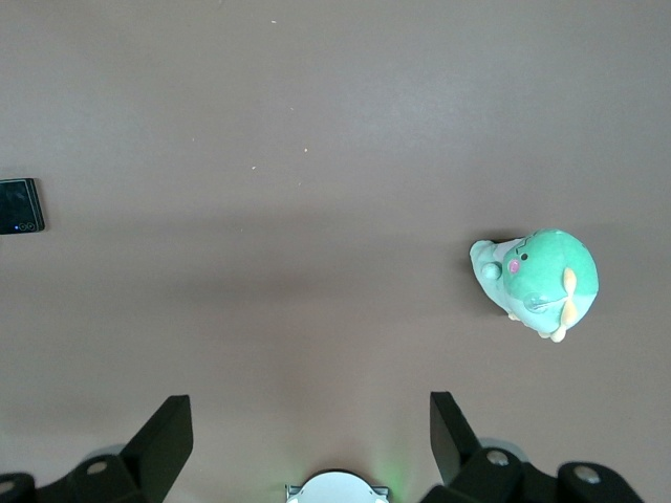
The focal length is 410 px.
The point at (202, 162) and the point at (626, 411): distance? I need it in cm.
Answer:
Approx. 80.0 centimetres
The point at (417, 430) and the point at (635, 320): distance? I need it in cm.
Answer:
Approx. 39.5 centimetres
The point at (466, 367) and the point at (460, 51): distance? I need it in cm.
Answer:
Approx. 48.3 centimetres
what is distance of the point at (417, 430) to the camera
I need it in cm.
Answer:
Approx. 70.4 centimetres
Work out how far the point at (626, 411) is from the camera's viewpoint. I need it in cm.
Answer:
Approx. 67.5 centimetres
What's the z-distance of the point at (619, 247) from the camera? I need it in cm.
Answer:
Approx. 60.9 centimetres
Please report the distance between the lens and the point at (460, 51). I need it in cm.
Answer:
Approx. 55.7 centimetres
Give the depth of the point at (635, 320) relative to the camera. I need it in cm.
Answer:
Approx. 63.6 centimetres
